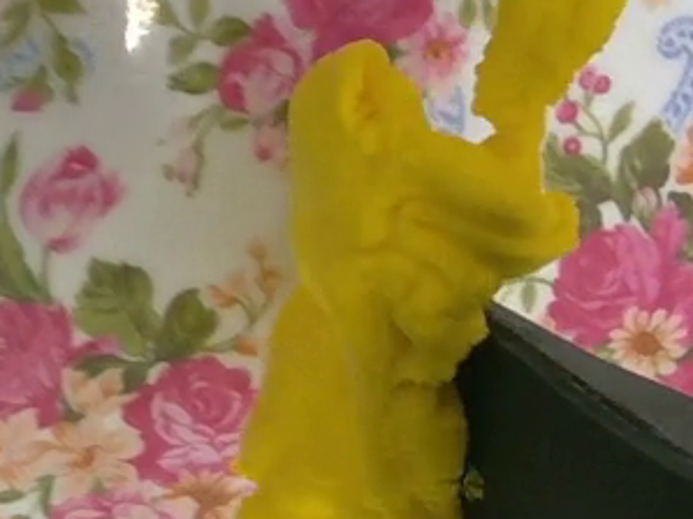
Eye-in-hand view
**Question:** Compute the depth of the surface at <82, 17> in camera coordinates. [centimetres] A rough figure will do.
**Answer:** 17cm

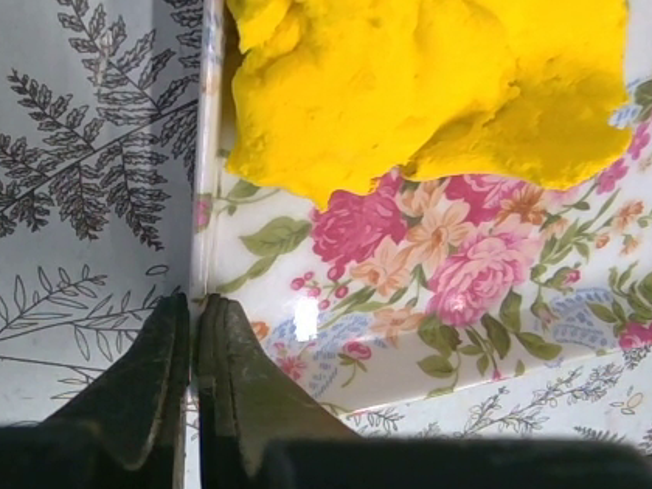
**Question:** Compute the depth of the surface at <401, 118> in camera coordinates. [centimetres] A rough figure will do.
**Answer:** 13cm

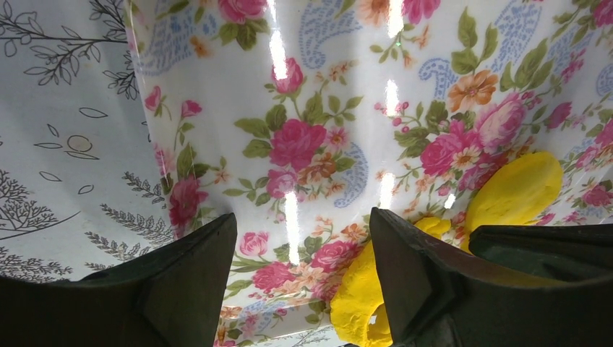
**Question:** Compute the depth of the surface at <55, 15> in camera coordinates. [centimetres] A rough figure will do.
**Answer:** 9cm

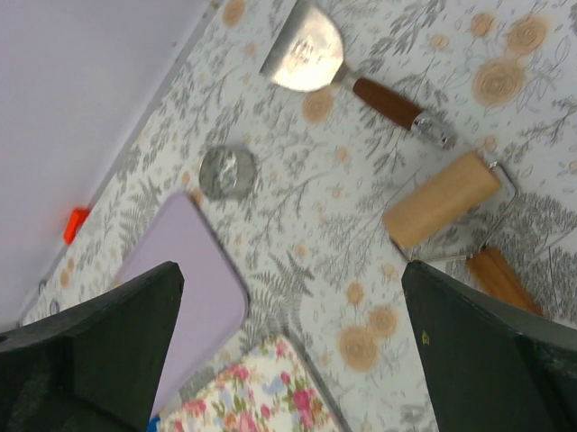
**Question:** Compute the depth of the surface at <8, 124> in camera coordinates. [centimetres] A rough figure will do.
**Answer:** 55cm

